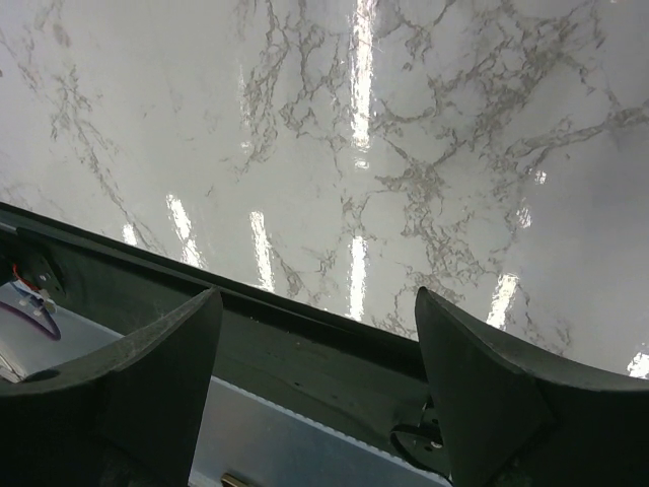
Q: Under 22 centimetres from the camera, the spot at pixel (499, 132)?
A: yes
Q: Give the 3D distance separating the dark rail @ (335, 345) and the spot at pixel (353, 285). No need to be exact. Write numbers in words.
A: seven centimetres
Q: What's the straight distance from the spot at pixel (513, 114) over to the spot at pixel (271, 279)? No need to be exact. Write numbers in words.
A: nineteen centimetres
